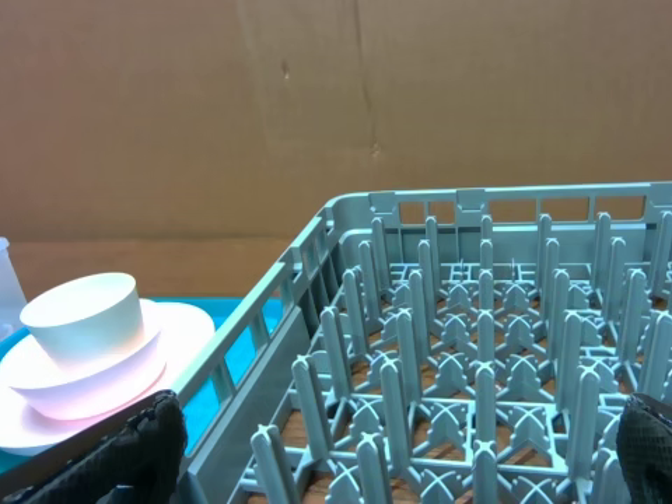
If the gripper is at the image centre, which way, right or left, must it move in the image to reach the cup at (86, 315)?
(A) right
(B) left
(B) left
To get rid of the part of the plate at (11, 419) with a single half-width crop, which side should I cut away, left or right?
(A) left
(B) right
(A) left
